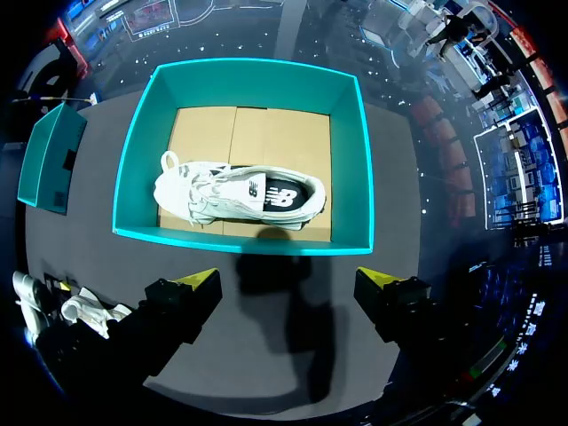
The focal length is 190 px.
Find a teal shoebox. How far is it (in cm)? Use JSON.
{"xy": [225, 82], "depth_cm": 28.4}
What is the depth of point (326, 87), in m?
0.30
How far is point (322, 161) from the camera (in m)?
0.38
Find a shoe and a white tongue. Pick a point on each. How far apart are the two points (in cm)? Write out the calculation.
Shoe: pixel (201, 193), depth: about 24.7 cm
White tongue: pixel (247, 190), depth: about 25.3 cm
Difference across the image: about 6.6 cm
Depth difference = 25.3 - 24.7 = 0.6 cm
Distance = sqrt(difference across the image^2 + depth difference^2) = sqrt(6.6^2 + 0.6^2) = 6.6 cm
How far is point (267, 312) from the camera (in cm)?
33.1
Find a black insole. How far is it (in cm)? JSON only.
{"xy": [287, 195], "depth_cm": 30.6}
